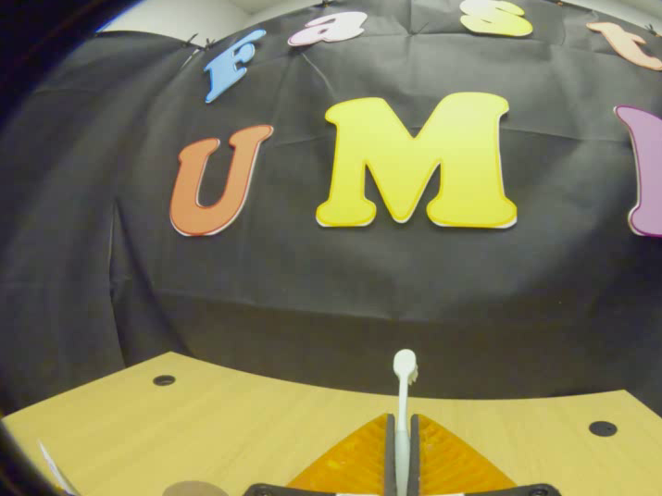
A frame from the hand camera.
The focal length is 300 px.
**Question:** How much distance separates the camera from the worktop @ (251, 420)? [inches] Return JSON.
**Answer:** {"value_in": 16.3}

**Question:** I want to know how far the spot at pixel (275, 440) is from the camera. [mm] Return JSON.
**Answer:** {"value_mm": 357}

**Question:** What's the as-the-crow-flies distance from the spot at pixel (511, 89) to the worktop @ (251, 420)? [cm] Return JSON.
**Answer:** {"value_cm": 85.7}

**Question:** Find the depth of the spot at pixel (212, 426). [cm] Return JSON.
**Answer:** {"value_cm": 38.4}

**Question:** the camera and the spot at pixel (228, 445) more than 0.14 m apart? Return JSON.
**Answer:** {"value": true}

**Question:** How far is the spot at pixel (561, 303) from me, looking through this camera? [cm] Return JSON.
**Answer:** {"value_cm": 36.7}

